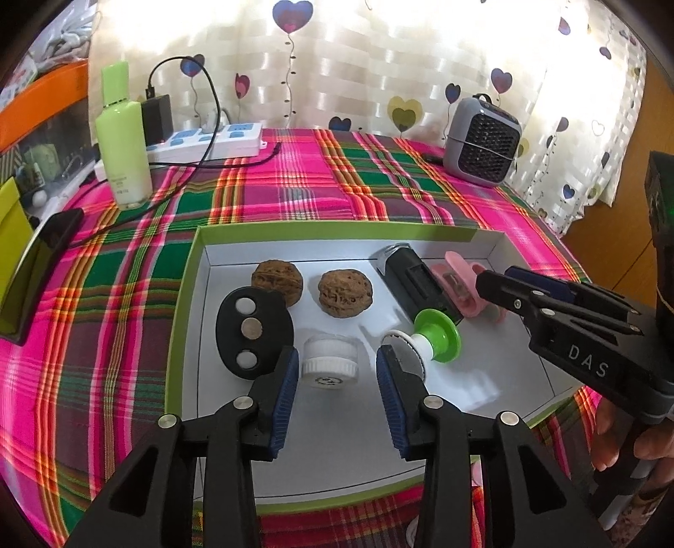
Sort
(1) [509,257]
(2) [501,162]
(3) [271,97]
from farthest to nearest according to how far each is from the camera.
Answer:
(3) [271,97]
(2) [501,162]
(1) [509,257]

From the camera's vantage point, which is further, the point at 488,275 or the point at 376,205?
the point at 376,205

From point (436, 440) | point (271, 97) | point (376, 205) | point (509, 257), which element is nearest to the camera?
point (436, 440)

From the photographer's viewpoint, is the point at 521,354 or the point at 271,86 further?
the point at 271,86

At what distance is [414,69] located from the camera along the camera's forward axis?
339 millimetres

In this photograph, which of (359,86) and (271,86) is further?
(359,86)

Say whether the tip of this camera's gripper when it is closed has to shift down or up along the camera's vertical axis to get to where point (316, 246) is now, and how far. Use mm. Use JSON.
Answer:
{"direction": "up", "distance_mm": 61}

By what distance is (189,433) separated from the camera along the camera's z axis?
0.063 metres

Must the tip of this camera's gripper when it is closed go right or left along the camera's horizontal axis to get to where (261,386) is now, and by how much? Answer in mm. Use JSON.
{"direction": "left", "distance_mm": 26}

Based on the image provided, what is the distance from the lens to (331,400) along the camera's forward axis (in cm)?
12.3

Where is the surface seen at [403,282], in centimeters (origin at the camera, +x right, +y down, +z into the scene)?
(4.2, -0.3, 16.0)

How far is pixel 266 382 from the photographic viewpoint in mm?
87

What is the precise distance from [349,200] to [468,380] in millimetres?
180

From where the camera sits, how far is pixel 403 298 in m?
0.164

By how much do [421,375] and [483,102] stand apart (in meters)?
0.365

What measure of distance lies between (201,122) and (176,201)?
284 mm

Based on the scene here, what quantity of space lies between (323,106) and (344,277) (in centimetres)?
38.3

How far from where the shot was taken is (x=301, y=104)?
0.363m

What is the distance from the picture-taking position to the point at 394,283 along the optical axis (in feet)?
0.548

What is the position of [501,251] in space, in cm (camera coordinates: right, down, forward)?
(14.6, -3.2, 19.6)

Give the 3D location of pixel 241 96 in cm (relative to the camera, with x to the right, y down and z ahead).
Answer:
(-15.9, -31.8, 32.7)

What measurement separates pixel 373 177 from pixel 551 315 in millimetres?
254

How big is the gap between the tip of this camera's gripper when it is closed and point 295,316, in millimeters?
35

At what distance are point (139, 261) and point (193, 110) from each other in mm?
364

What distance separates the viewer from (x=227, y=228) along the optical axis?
14.3cm

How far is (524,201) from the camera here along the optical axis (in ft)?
1.186

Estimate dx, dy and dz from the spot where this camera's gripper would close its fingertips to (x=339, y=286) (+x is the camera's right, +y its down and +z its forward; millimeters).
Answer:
(2, -35, 6)
